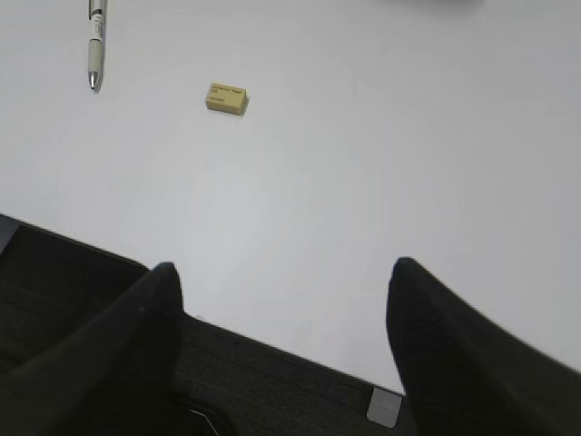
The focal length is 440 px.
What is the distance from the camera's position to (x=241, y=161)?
0.367 m

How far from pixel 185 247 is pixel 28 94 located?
20.9cm

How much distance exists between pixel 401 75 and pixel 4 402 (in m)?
0.397

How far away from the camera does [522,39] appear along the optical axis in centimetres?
42.4

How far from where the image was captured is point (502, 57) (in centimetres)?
41.4

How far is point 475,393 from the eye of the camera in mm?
72

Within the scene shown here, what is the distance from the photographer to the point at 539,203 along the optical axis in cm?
35.0

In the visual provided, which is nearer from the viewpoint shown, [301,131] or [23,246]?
[301,131]

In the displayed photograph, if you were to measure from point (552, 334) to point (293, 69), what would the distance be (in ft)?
0.967

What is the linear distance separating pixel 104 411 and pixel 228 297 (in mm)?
249

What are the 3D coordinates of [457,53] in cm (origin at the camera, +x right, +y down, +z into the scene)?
(15.4, -13.8, 41.8)

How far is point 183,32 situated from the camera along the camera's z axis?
1.411 feet

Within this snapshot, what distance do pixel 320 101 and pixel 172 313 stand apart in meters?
0.312

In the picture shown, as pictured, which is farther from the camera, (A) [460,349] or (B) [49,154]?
(B) [49,154]

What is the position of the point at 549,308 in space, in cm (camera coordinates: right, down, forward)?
(18.0, 7.5, 31.5)

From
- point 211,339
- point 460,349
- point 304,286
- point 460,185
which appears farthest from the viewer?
point 211,339

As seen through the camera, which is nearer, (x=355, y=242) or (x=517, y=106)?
(x=355, y=242)

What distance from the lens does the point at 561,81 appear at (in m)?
0.402

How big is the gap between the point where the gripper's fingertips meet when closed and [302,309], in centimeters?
20.1

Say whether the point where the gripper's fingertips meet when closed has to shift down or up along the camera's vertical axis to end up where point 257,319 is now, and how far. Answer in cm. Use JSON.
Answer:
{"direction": "down", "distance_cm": 5.7}

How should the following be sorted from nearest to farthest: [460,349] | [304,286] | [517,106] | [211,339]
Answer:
[460,349]
[304,286]
[517,106]
[211,339]

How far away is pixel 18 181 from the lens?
14.18 inches

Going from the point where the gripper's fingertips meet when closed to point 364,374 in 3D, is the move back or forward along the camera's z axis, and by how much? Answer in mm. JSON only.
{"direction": "forward", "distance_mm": 175}

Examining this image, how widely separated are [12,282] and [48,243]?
0.108 meters

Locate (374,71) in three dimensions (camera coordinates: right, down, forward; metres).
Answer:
(0.075, -0.119, 0.409)

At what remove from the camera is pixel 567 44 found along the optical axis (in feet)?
1.379

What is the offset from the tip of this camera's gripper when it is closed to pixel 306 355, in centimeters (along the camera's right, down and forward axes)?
(1.1, 7.9, 18.0)
